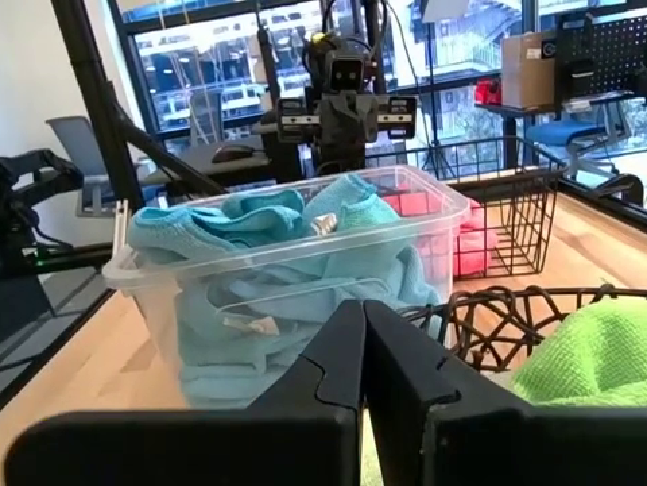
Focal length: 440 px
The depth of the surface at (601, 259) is 49.4 cm.
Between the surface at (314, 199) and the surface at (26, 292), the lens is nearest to the surface at (314, 199).
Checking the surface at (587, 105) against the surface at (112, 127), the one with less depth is the surface at (112, 127).
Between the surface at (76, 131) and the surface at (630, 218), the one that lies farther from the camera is the surface at (76, 131).
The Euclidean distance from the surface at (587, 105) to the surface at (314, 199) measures 234.9 cm.
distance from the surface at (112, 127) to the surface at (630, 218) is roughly 77.4 cm
